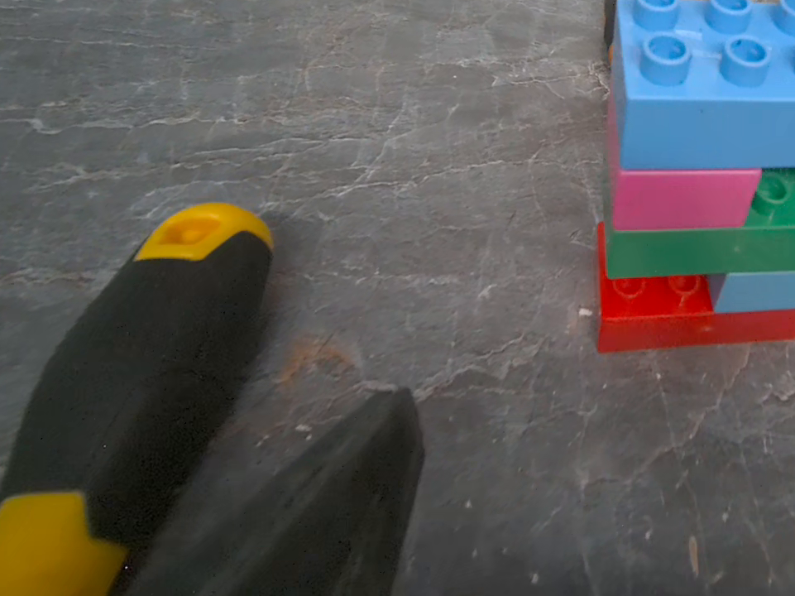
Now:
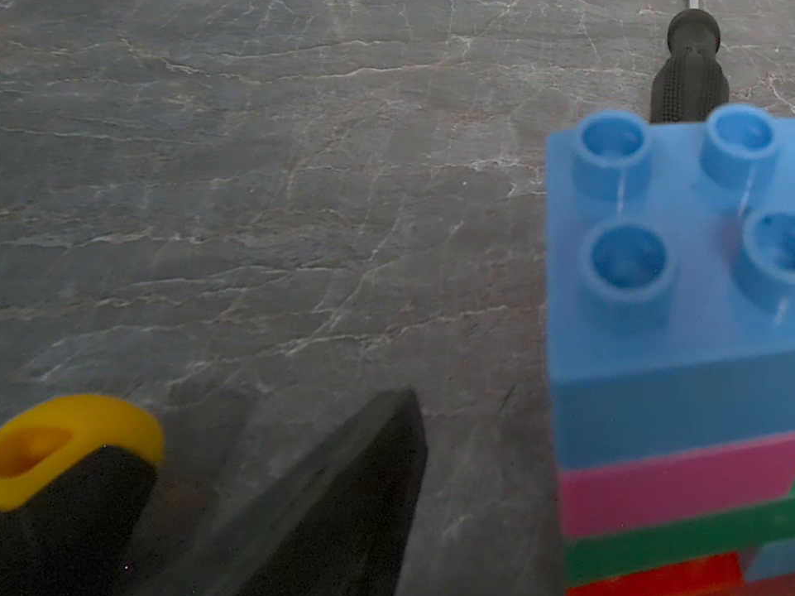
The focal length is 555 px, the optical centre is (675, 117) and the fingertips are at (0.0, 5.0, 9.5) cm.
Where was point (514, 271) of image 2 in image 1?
[504, 137]
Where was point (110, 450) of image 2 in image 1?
[247, 234]
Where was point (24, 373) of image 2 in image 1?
[130, 214]
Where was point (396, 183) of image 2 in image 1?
[397, 77]
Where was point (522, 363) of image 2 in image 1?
[519, 196]
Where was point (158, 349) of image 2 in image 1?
[233, 195]
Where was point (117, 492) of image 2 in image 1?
[255, 260]
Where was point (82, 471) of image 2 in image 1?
[233, 244]
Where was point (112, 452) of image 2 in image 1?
[248, 235]
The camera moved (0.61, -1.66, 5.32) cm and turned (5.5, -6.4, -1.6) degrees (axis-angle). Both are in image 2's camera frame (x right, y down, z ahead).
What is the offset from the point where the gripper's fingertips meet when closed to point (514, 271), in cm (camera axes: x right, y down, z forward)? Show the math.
In image 1: (504, 137)
Lens distortion: small, but non-square pixels can throw off triangulation
Depth by eye ≈ 16.9 cm
Right of the camera ≈ -4.9 cm
Down from the camera ≈ 4.4 cm
From the fingertips = (right, down, depth) - fingertips = (-4.9, 4.4, 16.9) - (0.0, 5.0, 9.5) = (-4.9, -0.6, 7.4) cm
Between the fingers? no
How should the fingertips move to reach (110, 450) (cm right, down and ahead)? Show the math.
In image 1: (247, 234)
Lens distortion: small
With the camera's turn undone = (247, 234) rotated by (-5.5, 6.4, 1.6) degrees = (327, 269)
Shift in x = 327 - 110 = 217 px
Pixels from centre = 327 - 675 = -348 px
Depth = (focal length * move right - pixels from centre * move ahead) / shift = (555 * 0.61 - (-348) * 5.32) / 217 = (338.55 - (-1851.36)) / 217 = 2189.91 / 217 = 10.1 cm
Right of the camera ≈ -10.3 cm
Down from the camera ≈ 5.7 cm
From the fingertips = (right, down, depth) - fingertips = (-10.3, 5.7, 10.1) - (0.0, 5.0, 9.5) = (-10.3, 0.7, 0.6) cm
Between the fingers? no
